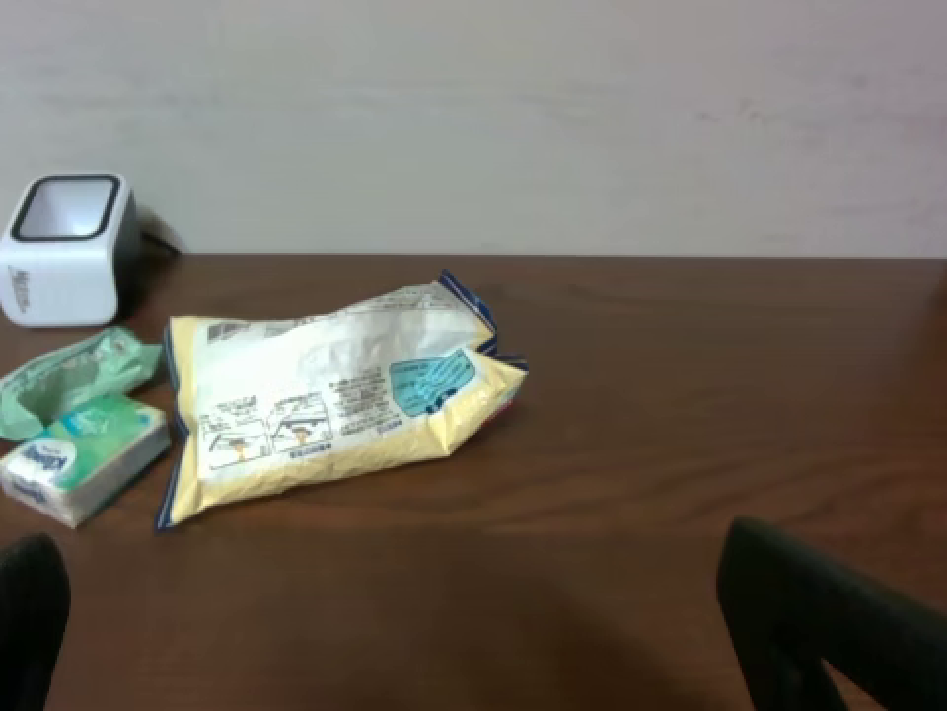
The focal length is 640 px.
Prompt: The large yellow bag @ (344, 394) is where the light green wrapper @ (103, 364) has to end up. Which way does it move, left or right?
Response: right

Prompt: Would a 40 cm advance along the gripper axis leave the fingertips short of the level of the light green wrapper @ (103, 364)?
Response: no

